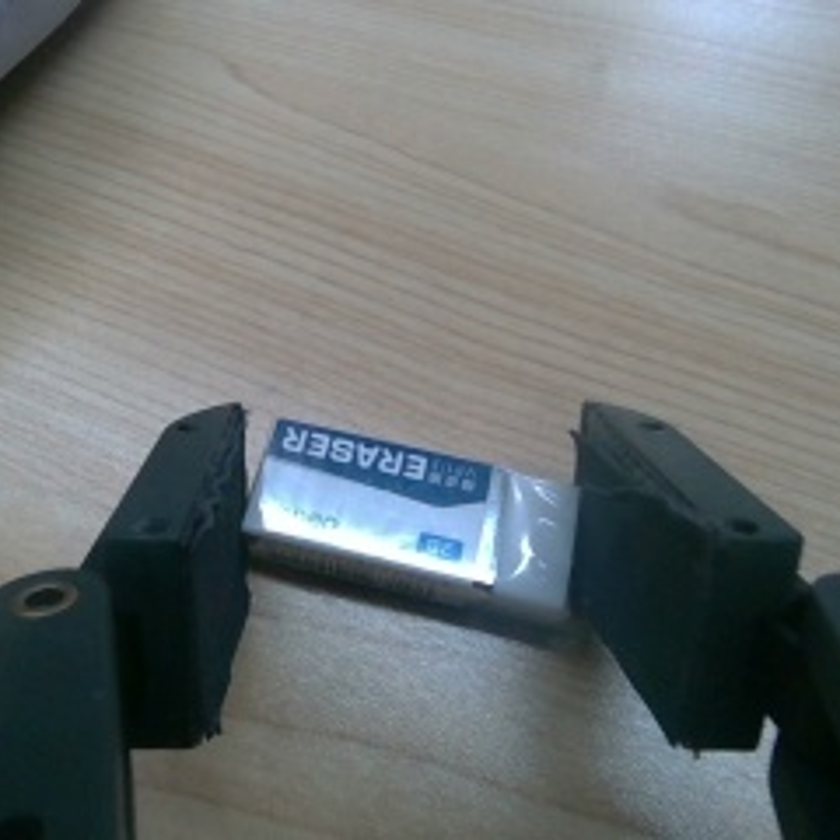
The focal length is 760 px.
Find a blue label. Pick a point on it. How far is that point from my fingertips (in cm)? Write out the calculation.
Where the fingertips would meet: at (405, 463), depth: about 11.2 cm
Blue label: at (435, 481), depth: about 8.9 cm
Forward = object depth - fingertip depth = 8.9 - 11.2 = -2.3 cm
Right of the fingertips: about 0.2 cm
Down from the fingertips: about 0.1 cm
Straight-line distance = sqrt(forward^2 + right^2 + down^2) = sqrt((-2.3)^2 + 0.2^2 + 0.1^2) = 2.3 cm
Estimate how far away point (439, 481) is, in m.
0.089
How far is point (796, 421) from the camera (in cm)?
11.8
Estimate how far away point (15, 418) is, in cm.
12.1
